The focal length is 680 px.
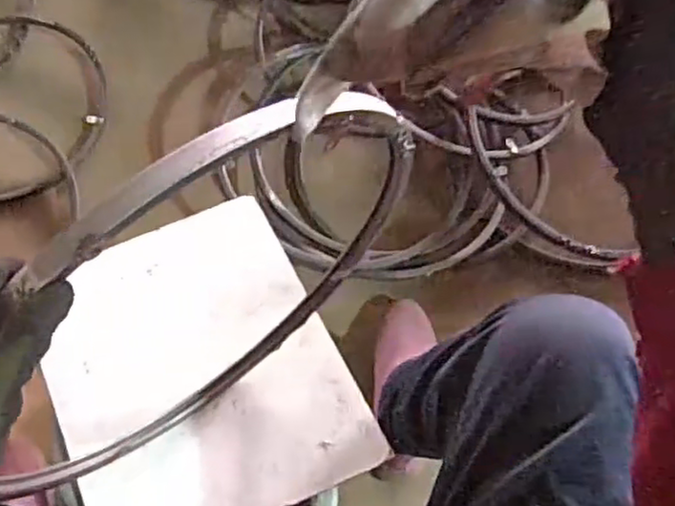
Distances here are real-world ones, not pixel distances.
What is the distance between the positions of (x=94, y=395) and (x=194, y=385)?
0.337 ft

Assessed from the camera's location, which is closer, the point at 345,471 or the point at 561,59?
the point at 561,59

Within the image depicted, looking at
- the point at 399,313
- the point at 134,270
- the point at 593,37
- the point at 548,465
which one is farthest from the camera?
the point at 399,313

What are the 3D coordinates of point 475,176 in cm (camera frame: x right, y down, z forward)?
(20.1, -11.5, 107.8)

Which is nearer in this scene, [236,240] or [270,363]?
[270,363]

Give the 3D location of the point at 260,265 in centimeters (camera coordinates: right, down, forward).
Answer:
(-8.5, 1.4, 73.2)

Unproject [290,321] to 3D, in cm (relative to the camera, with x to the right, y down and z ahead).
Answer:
(-4.8, 6.8, 67.1)

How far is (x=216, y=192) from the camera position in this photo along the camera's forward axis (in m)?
1.10

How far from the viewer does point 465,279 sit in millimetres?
1160

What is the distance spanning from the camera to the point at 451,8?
30.4 centimetres

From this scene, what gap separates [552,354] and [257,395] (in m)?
0.29

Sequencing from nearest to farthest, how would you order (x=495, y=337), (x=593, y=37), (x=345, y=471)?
(x=593, y=37)
(x=495, y=337)
(x=345, y=471)

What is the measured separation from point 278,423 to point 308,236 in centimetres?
40.5

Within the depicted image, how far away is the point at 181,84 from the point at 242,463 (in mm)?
786

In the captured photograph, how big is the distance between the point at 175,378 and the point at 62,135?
2.068ft

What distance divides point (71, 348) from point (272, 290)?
0.720 ft

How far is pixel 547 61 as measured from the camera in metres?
0.28

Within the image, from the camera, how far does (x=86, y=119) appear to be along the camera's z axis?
44.62 inches

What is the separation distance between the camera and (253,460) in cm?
63.8

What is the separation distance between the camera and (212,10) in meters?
1.31

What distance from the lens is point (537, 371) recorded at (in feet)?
1.64

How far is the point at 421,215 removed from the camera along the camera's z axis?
43.53 inches

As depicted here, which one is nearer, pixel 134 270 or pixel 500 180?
pixel 134 270
